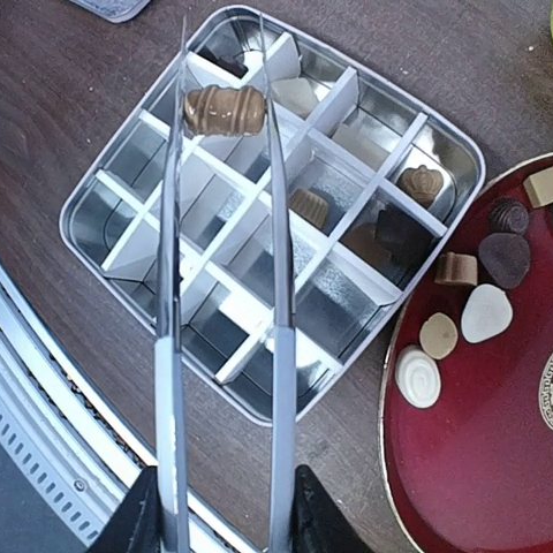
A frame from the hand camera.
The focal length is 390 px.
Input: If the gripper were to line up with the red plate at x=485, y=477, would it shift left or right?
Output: Right.
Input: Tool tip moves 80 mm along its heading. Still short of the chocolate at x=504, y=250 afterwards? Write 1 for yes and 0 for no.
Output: 1
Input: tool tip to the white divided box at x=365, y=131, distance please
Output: 21.2 cm.
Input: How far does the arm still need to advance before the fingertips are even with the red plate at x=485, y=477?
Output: 6.1 cm.
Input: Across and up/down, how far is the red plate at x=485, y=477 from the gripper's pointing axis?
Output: Right: 17.4 cm, then down: 11.4 cm.
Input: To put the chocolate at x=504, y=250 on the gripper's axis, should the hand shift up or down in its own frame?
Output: Up.
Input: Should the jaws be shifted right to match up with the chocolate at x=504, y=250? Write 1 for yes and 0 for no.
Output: 1
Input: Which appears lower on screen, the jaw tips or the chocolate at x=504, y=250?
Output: The jaw tips.
